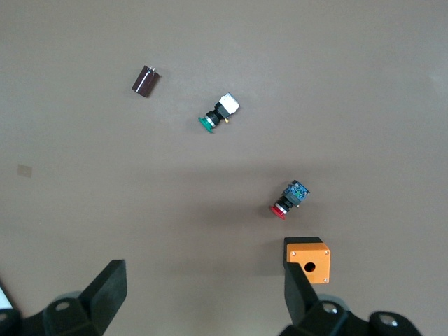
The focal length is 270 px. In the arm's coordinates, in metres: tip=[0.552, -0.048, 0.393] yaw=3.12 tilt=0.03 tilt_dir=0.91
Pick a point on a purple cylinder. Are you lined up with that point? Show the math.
Purple cylinder: at (145, 82)
Where the gripper would land: (222, 171)
Offset right in the picture ≈ -0.141 m
Offset up in the picture ≈ 0.173 m
Picture right, in the arm's axes = (cos(yaw), sin(yaw)) = (cos(3.12), sin(3.12)) = (-1.000, 0.022)
Picture up, in the arm's axes = (-sin(yaw), cos(yaw)) = (-0.022, -1.000)
Move = offset right × picture right + offset up × picture up = -0.141 × (-1.000, 0.022) + 0.173 × (-0.022, -1.000) = (0.137, -0.176) m
New position = tip + move = (0.552, -0.048) + (0.137, -0.176) = (0.689, -0.224) m
Length of the move = √(0.137² + (-0.176)²) = 0.223 m
Lined up (within 0.02 m)? 0.223 ≥ 0.02, so no
